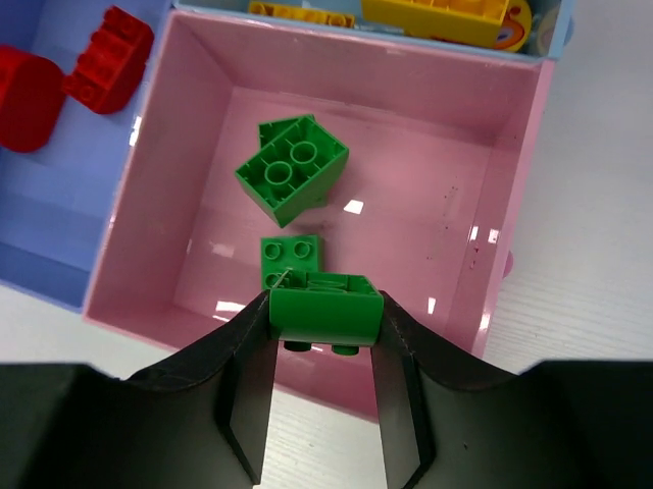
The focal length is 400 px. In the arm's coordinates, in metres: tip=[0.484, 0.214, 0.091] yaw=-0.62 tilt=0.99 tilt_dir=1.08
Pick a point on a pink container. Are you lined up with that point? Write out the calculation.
Pink container: pixel (509, 204)
Going straight down, the gripper lands at: (323, 299)
Gap right in the image ≈ 0.067 m
Gap up in the image ≈ 0.035 m
Image right, in the arm's axes = (cos(yaw), sin(yaw)) = (cos(-0.62), sin(-0.62)) = (0.814, -0.581)
Image up, in the arm's axes = (-sin(yaw), cos(yaw)) = (0.581, 0.814)
Move = gap right × image right + gap up × image up = 0.067 × (0.814, -0.581) + 0.035 × (0.581, 0.814) = (0.075, -0.010) m
Goal = tip + move = (0.484, 0.214) + (0.075, -0.010) = (0.559, 0.204) m
Length of the move = √(0.075² + (-0.010)²) = 0.076 m
Lined up (within 0.02 m)? 0.076 ≥ 0.02, so no
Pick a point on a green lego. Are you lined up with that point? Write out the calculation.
Green lego: pixel (327, 309)
Going straight down, the gripper lands at: (323, 299)
Gap right in the image ≈ 0.008 m
Gap up in the image ≈ -0.002 m
Image right, in the arm's axes = (cos(yaw), sin(yaw)) = (cos(-0.62), sin(-0.62)) = (0.814, -0.581)
Image up, in the arm's axes = (-sin(yaw), cos(yaw)) = (0.581, 0.814)
Move = gap right × image right + gap up × image up = 0.008 × (0.814, -0.581) + (-0.002) × (0.581, 0.814) = (0.005, -0.006) m
Goal = tip + move = (0.484, 0.214) + (0.005, -0.006) = (0.489, 0.208) m
Length of the move = √(0.005² + (-0.006)²) = 0.008 m
Lined up (within 0.02 m)? 0.008 < 0.02, so yes
